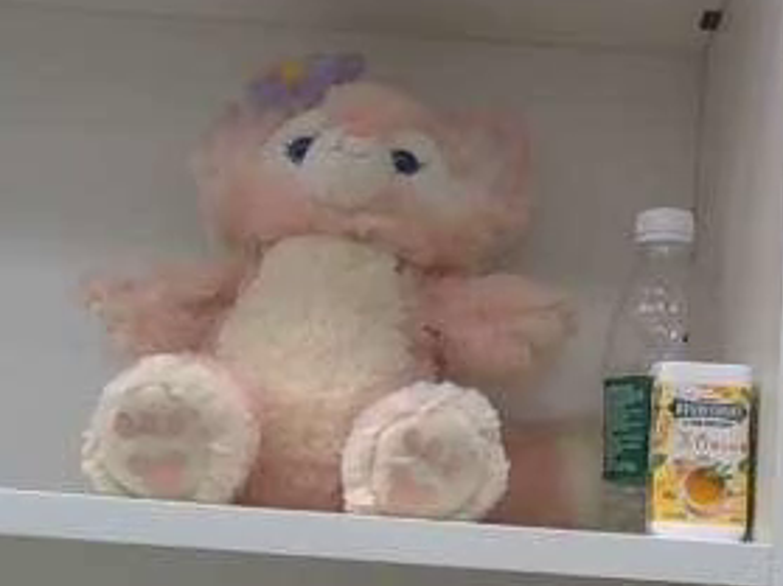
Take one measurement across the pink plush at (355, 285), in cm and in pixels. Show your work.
Actual span ≈ 21.3 cm
Endpoints: (148, 275), (560, 295)
Span in the image = sqrt((560 - 148)^2 + (295 - 275)^2) = 412 px
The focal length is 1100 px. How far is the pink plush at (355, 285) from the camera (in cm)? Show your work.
Distance from the camera = focal length * actual span / span in the image = 1100 * 21.3 / 412 = 56.9 cm
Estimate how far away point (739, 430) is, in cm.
48.6
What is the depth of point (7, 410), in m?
0.673
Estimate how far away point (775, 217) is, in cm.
48.5
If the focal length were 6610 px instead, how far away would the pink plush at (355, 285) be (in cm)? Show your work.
Distance from the camera = focal length * actual span / span in the image = 6610 * 21.3 / 412 = 341.7 cm
